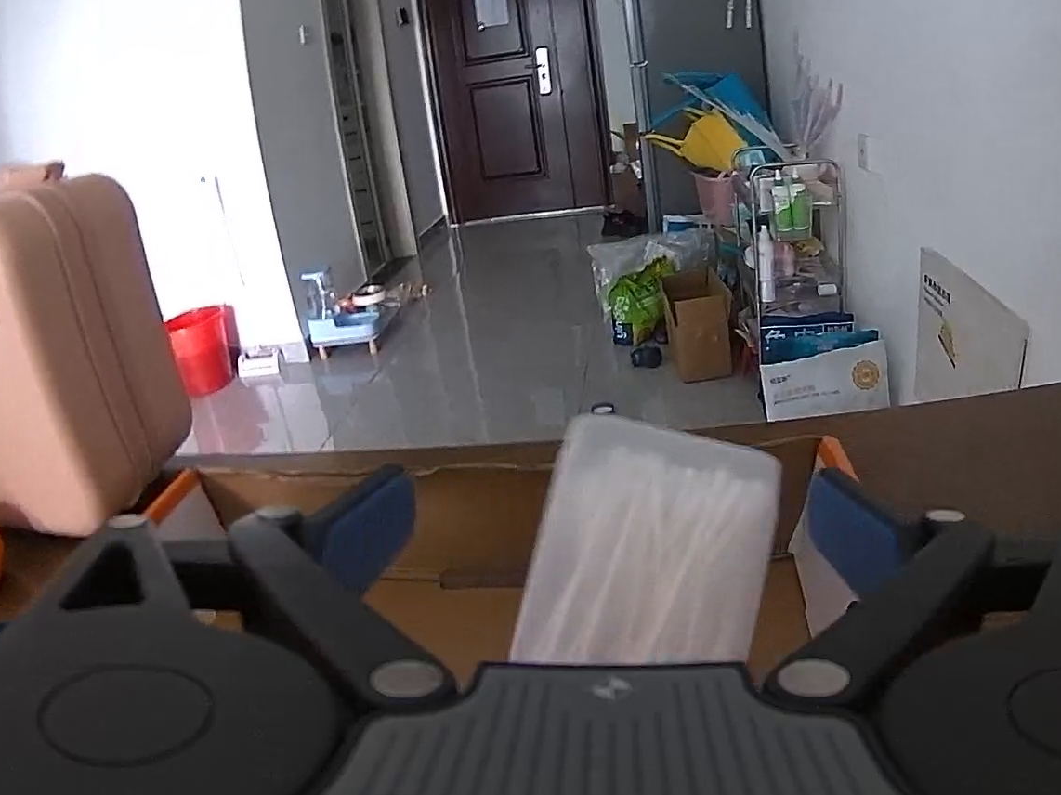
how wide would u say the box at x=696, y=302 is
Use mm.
194 mm
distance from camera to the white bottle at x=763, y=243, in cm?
184.8 cm
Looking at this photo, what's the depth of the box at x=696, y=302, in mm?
2093 mm
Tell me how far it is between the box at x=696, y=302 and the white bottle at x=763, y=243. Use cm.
32.9 cm
